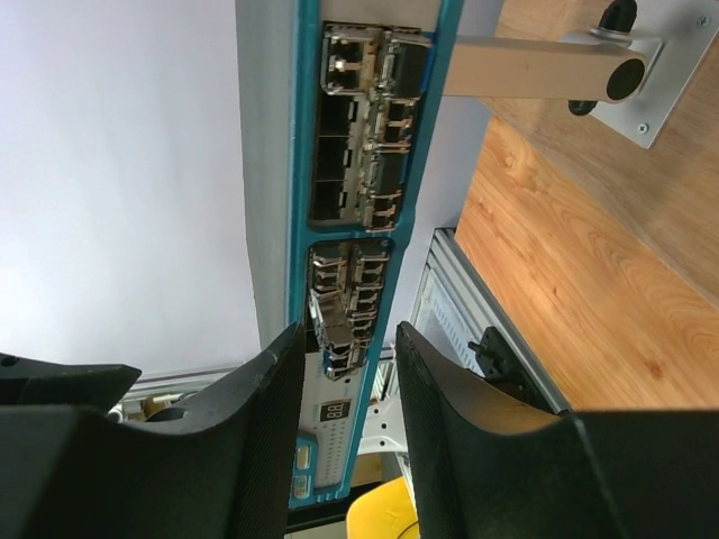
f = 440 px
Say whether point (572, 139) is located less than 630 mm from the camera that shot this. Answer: Yep.
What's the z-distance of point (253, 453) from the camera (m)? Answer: 0.065 m.
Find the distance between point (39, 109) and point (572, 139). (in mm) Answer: 571 mm.
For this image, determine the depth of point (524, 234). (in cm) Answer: 52.5 cm.
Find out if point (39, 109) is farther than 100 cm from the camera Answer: Nope.
